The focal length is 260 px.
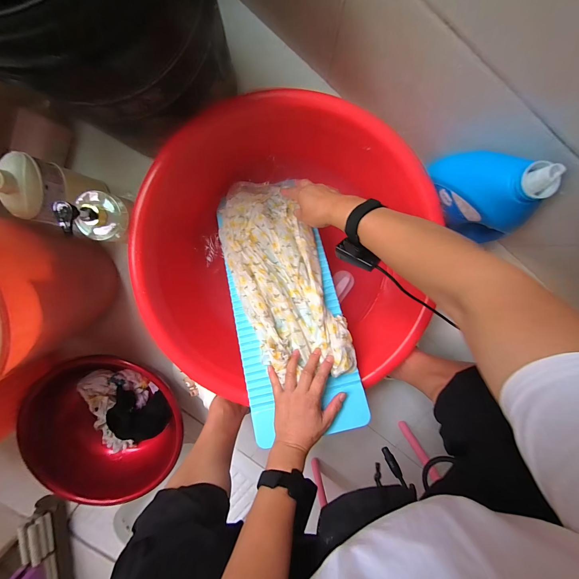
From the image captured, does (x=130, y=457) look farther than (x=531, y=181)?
Yes

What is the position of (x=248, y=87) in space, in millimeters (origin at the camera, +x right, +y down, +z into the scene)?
(-101, -493, 623)

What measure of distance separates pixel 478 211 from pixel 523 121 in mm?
135

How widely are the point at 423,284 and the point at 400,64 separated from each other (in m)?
0.431

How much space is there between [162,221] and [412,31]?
52.9 centimetres

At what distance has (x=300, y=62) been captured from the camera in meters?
0.598

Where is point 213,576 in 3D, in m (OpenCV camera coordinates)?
(-0.094, 0.353, 0.314)

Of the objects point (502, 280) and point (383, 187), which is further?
point (383, 187)

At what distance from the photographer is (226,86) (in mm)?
503

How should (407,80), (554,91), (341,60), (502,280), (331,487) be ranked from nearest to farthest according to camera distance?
(502,280), (554,91), (407,80), (341,60), (331,487)

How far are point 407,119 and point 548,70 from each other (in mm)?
253

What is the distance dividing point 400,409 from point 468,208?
1.948 feet

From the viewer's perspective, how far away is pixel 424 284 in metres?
0.292

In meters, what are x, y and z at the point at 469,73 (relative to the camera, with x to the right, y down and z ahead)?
(0.273, -0.326, 0.386)

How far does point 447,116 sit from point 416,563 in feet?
2.068

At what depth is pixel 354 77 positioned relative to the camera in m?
0.551

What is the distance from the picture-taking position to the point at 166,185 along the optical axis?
1.624 ft

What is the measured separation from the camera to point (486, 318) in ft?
0.731

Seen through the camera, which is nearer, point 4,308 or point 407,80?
point 4,308

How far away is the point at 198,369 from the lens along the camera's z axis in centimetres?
52.4

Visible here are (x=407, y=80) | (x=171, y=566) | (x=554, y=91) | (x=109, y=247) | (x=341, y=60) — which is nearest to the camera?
(x=171, y=566)

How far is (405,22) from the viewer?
1.253 ft

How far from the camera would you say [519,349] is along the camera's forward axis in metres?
0.202
